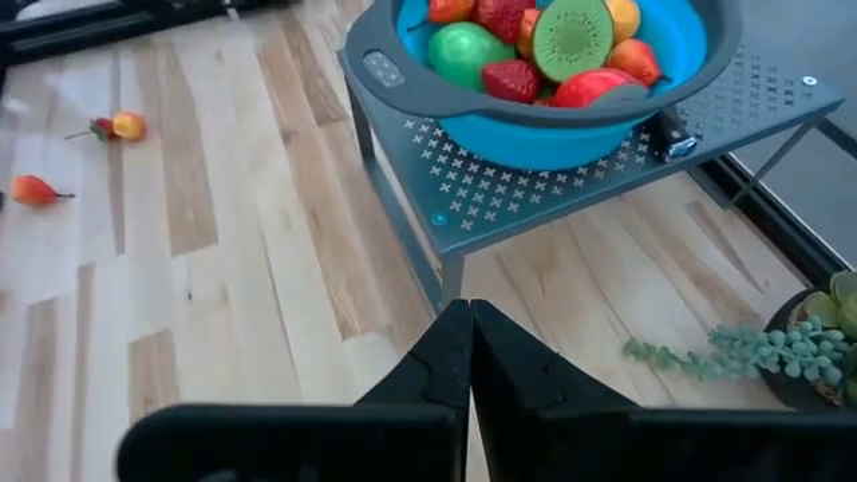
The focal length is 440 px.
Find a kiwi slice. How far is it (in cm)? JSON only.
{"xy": [572, 31], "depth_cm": 25.4}
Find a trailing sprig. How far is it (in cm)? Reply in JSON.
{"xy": [805, 350], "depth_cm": 27.9}
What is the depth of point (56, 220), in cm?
45.3
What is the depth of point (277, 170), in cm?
48.0
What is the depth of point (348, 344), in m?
0.37
